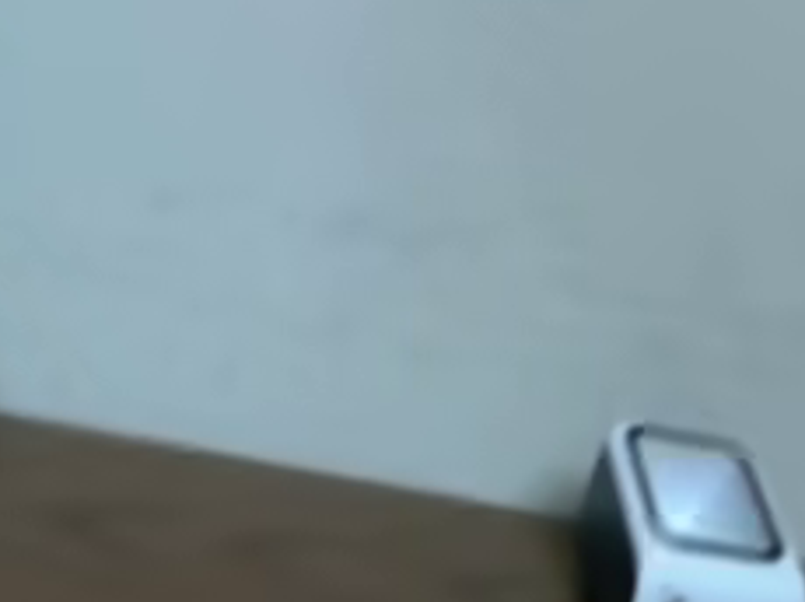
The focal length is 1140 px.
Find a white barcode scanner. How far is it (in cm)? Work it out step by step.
Location: (694, 575)
Edge pixels: (582, 560), (799, 560)
Apparent span = 799 - 582 = 217 px
Actual span ≈ 10.3 cm
Distance = focal length × actual span / apparent span = 1140 × 10.3 / 217 = 54.1 cm
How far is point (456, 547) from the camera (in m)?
0.61
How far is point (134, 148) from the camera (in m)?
0.57
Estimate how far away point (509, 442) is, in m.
0.65
